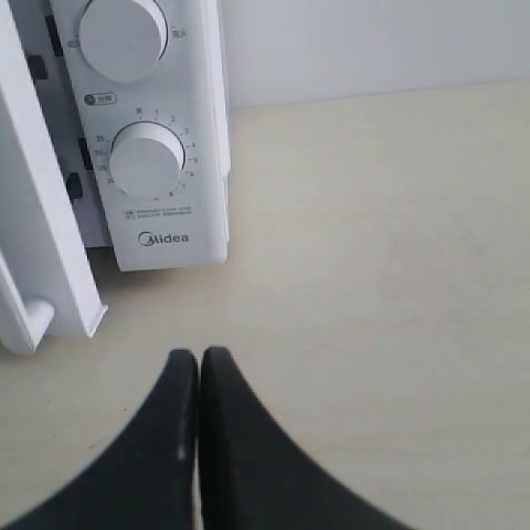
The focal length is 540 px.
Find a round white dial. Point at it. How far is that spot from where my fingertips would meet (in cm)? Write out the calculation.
Where the fingertips would meet: at (199, 385), depth ≈ 12.0 cm
Round white dial: at (122, 32), depth ≈ 28.4 cm
Forward = object depth - fingertip depth = 28.4 - 12.0 = 16.4 cm
Right of the fingertips ≈ -4.1 cm
Down from the fingertips ≈ -14.0 cm
Total distance = sqrt(forward^2 + right^2 + down^2) = sqrt(16.4^2 + (-4.1)^2 + (-14.0)^2) = 21.9 cm
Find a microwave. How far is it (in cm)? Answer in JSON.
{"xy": [1, 122], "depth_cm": 25.0}
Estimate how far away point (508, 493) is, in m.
0.261
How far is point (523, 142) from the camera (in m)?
0.528
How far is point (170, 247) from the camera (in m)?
0.386
